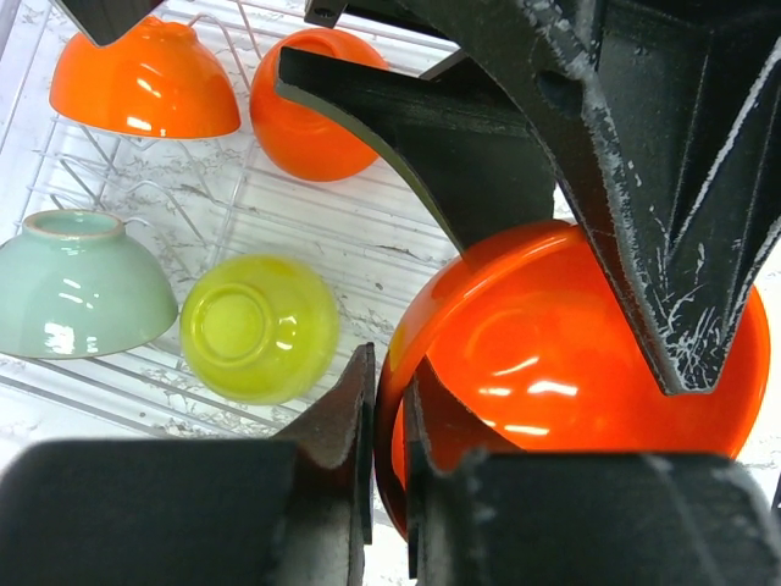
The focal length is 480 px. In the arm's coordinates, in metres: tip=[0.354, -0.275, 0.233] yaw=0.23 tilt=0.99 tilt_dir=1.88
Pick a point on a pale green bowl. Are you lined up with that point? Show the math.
Pale green bowl: pixel (86, 292)
Spot straight below the gripper: (392, 354)
Error right in the picture ≈ -0.192 m
Error up in the picture ≈ 0.034 m
Picture right, in the arm's axes = (cos(yaw), sin(yaw)) = (cos(0.23), sin(0.23)) = (0.974, 0.228)
Picture up, in the arm's axes = (-sin(yaw), cos(yaw)) = (-0.228, 0.974)
Move = error right × picture right + error up × picture up = -0.192 × (0.974, 0.228) + 0.034 × (-0.228, 0.974) = (-0.195, -0.011) m
New position = tip + move = (0.354, -0.275) + (-0.195, -0.011) = (0.159, -0.286) m
Length of the move = √((-0.195)² + (-0.011)²) = 0.195 m
Lined up (within 0.02 m)? 0.195 ≥ 0.02, so no
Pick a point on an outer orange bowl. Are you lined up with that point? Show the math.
Outer orange bowl: pixel (155, 84)
Spot straight below the gripper: (392, 354)
Error right in the picture ≈ -0.154 m
Error up in the picture ≈ 0.156 m
Picture right, in the arm's axes = (cos(yaw), sin(yaw)) = (cos(0.23), sin(0.23)) = (0.974, 0.228)
Picture up, in the arm's axes = (-sin(yaw), cos(yaw)) = (-0.228, 0.974)
Move = error right × picture right + error up × picture up = -0.154 × (0.974, 0.228) + 0.156 × (-0.228, 0.974) = (-0.186, 0.117) m
New position = tip + move = (0.354, -0.275) + (-0.186, 0.117) = (0.168, -0.158) m
Length of the move = √((-0.186)² + 0.117²) = 0.220 m
Lined up (within 0.02 m)? 0.220 ≥ 0.02, so no
